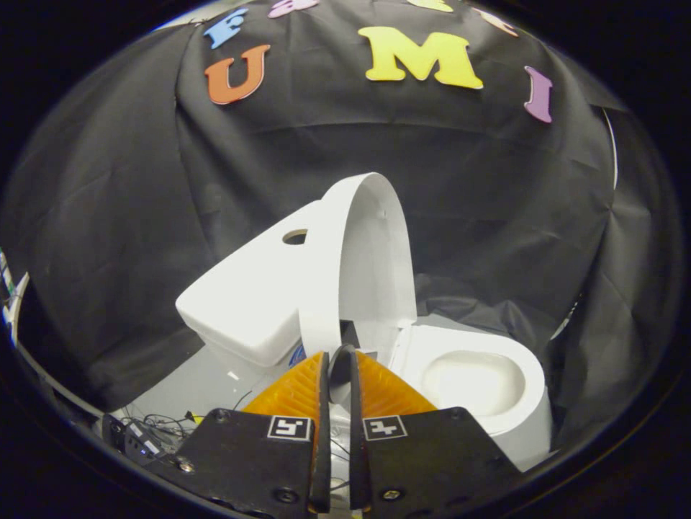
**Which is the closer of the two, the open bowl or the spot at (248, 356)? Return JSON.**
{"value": "spot at (248, 356)"}

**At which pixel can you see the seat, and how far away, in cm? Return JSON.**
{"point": [473, 353], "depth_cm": 47.5}

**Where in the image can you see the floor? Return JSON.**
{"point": [192, 393]}

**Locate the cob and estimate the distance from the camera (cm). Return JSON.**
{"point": null, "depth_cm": null}

